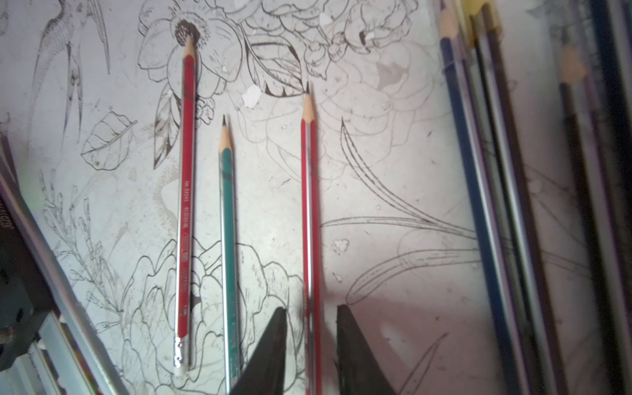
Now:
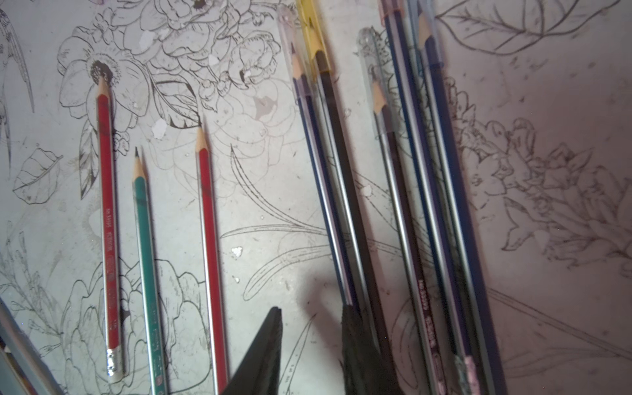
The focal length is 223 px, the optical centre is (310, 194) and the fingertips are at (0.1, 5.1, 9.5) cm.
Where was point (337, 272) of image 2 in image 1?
[491, 285]
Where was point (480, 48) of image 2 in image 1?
out of view
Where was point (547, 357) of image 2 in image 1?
out of view
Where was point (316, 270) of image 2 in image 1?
[451, 279]
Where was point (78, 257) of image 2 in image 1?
[145, 231]
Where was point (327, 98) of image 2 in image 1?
[495, 64]
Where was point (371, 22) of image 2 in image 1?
out of view
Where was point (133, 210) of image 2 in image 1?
[216, 185]
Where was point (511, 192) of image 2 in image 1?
out of view
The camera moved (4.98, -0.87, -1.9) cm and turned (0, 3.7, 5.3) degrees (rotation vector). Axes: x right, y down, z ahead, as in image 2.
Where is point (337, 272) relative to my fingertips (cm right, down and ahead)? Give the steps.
Same point in image 1: (491, 285)
Lens distortion: small
Corrected for the turn = (491, 285) rotated by (0, -3.7, -5.3) degrees = (475, 265)
Disparity in x = 475 - 337 = 138 px
Pixels from centre = 475 - 310 = 165 px
Depth = (focal length × move right - pixels from centre × move ahead) / disparity = (223 × 4.98 - 165 × (-1.9)) / 138 = (1110.54 - (-313.5)) / 138 = 1424.04 / 138 = 10.3 cm
Right of the camera ≈ 1.3 cm
Down from the camera ≈ 3.4 cm
From the fingertips = (right, down, depth) - fingertips = (1.3, 3.4, 10.3) - (0.1, 5.1, 9.5) = (1.2, -1.7, 0.8) cm
Between the fingers? maybe
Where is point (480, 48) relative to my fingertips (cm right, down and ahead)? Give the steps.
Same point in image 1: out of view, so can't triangulate
Depth ≈ 9.5 cm
Right of the camera ≈ 7.3 cm
Down from the camera ≈ -5.8 cm
From the fingertips = (right, down, depth) - fingertips = (7.3, -5.8, 9.5) - (0.1, 5.1, 9.5) = (7.2, -10.9, 0.0) cm
Between the fingers? no
